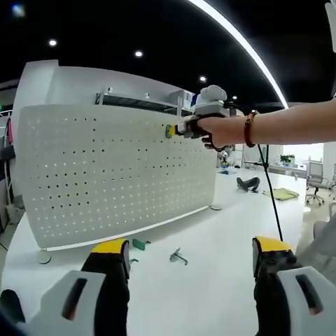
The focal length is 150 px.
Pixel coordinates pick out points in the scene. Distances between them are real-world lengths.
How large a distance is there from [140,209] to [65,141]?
29.3 centimetres

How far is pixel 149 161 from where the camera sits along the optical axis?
1.450 feet

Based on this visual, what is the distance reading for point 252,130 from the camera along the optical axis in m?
0.217

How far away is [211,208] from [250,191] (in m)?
0.424

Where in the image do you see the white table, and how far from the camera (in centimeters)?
(227, 217), 53.7 centimeters

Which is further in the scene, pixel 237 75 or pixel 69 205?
pixel 237 75

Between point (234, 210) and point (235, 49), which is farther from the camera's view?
point (235, 49)

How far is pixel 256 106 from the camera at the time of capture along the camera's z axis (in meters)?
4.383

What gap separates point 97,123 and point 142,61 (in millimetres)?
3187

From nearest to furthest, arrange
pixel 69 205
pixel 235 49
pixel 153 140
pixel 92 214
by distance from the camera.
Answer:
pixel 69 205, pixel 92 214, pixel 153 140, pixel 235 49

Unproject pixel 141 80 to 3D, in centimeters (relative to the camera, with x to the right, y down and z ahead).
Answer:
(-64.4, -188.6, 280.3)

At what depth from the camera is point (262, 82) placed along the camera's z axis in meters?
2.841

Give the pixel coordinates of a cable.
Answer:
(271, 191)

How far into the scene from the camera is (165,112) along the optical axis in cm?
325.5

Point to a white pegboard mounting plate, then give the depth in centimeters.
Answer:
(115,172), 38.1 centimeters

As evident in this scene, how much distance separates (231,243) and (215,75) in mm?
3844

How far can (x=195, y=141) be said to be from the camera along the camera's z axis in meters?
0.542

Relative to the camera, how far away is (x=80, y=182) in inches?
12.83

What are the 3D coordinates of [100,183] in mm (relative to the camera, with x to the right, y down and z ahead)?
(-178, 40, 359)

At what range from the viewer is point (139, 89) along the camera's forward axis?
111.84 inches
